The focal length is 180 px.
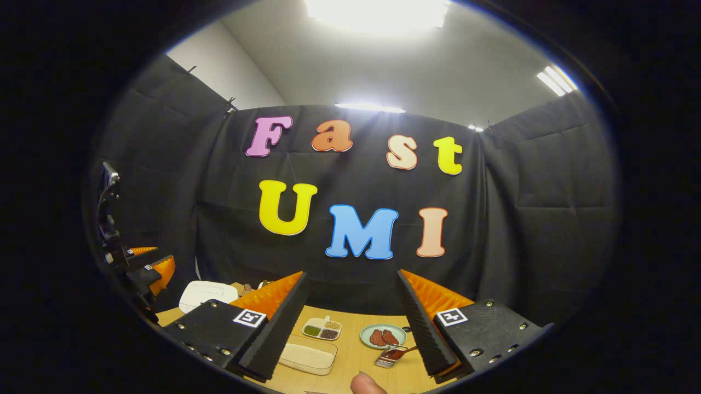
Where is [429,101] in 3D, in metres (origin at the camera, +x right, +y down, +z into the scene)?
(1.267, -1.812, 2.217)

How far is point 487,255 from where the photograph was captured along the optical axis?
2.249 ft

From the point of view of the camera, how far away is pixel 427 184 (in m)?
0.916

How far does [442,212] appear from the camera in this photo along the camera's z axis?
34.78 inches

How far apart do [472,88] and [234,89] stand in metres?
3.211

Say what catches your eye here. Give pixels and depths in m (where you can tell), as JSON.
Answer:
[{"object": "clear rice container", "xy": [307, 358]}, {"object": "green plate", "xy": [369, 332], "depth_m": 0.563}, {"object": "holder", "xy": [387, 357]}, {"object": "rice cooker", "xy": [208, 293]}]

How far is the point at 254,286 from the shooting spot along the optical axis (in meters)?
0.809

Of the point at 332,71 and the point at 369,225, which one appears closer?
the point at 369,225

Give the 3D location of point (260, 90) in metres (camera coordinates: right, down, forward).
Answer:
(-1.296, -1.777, 1.767)

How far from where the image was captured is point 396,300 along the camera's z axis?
80.9 centimetres

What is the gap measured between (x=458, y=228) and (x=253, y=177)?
1.198m

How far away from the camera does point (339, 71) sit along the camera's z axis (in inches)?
70.21

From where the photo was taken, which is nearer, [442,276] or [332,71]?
[442,276]

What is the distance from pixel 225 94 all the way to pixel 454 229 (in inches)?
102.62

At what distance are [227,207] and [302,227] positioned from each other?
47.1 cm

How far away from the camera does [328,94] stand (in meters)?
2.351

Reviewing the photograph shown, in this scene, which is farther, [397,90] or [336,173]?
[397,90]

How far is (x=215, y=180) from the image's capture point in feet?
2.692
